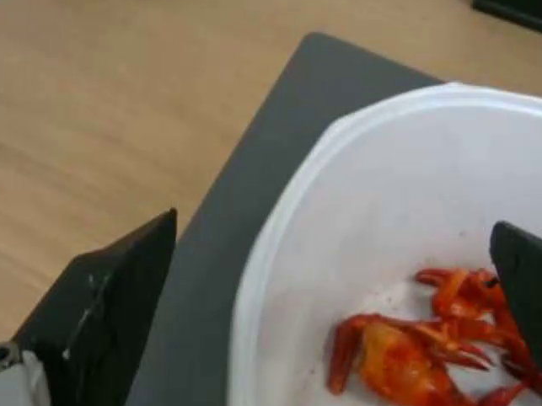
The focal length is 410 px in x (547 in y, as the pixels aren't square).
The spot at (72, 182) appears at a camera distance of 11 inches.
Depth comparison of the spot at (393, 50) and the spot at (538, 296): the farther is the spot at (393, 50).
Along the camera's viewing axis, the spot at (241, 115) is 13 inches out.
